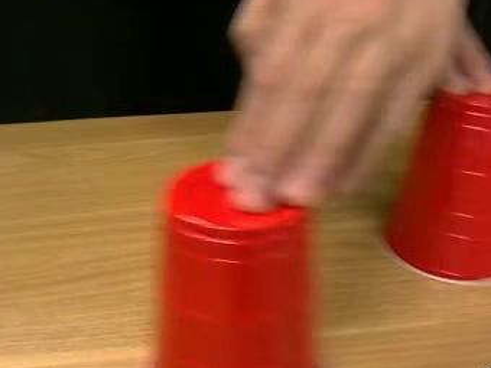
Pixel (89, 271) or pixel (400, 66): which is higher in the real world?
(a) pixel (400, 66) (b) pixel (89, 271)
a
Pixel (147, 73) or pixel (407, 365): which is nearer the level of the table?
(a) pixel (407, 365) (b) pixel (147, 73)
a
